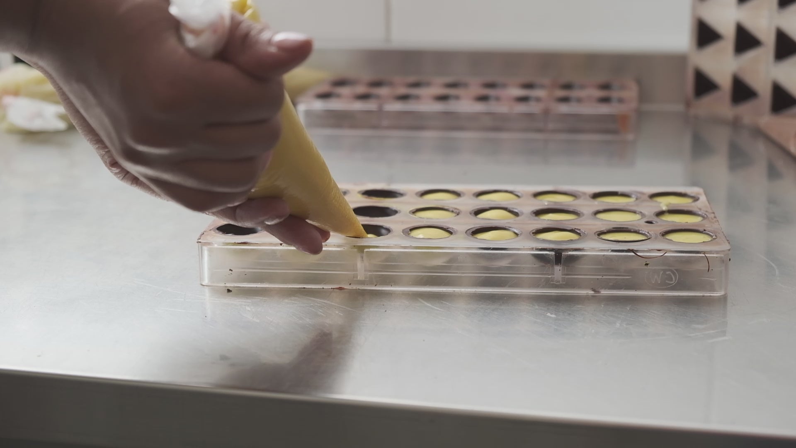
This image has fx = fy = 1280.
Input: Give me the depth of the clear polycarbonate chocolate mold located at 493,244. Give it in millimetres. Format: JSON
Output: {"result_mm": 662}
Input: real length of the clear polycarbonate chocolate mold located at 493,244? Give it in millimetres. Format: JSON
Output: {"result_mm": 273}
